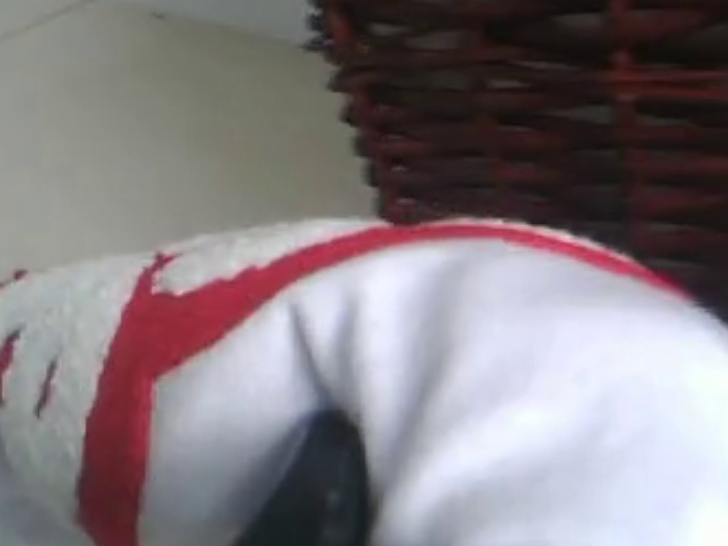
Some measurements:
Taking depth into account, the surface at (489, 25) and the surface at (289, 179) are 38 centimeters apart.
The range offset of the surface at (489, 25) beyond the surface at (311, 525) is 18 centimeters.
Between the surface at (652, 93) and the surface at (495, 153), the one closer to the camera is the surface at (652, 93).
